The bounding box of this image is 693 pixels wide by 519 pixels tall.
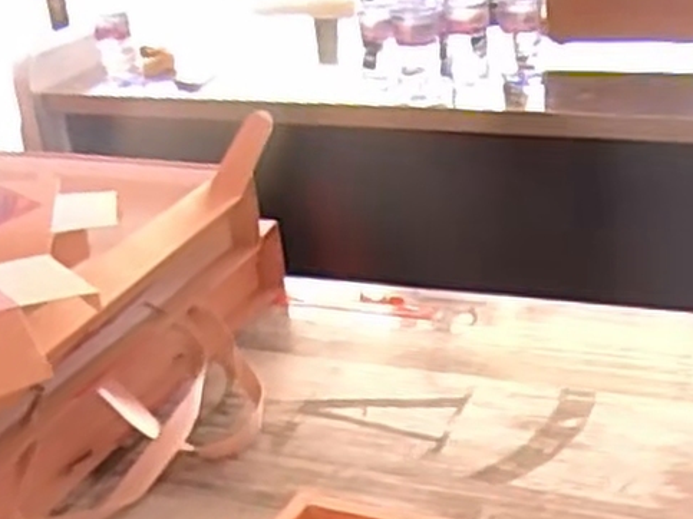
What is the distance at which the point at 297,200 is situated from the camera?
228.5cm

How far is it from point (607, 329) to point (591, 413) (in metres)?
0.140

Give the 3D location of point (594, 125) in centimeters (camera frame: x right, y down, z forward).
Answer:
(33.9, -18.3, 142.9)

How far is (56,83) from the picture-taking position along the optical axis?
1.646m

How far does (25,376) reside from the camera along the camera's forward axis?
62.3 centimetres

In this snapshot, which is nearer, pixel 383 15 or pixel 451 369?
pixel 451 369

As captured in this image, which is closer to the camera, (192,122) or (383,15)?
(383,15)

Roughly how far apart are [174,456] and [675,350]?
427mm

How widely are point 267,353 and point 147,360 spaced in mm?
145

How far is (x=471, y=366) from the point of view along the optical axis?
36.83 inches

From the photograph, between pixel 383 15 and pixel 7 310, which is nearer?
pixel 7 310

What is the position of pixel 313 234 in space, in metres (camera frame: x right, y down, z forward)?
(-0.070, -0.054, 2.279)

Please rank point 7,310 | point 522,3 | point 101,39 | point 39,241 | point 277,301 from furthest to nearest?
point 101,39, point 522,3, point 277,301, point 39,241, point 7,310

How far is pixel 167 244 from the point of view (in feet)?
2.800

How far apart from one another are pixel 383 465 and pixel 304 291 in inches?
13.24

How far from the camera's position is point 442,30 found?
139.5cm

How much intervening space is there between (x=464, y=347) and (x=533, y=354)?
0.067 meters

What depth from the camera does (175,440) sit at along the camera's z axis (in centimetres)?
83.1

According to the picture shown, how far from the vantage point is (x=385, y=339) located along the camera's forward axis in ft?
3.316

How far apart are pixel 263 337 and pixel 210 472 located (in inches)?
9.12

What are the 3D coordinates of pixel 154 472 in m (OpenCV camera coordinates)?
(-0.144, 0.160, 0.814)

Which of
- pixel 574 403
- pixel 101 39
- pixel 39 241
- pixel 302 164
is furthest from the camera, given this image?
pixel 302 164

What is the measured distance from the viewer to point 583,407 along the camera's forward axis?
838mm
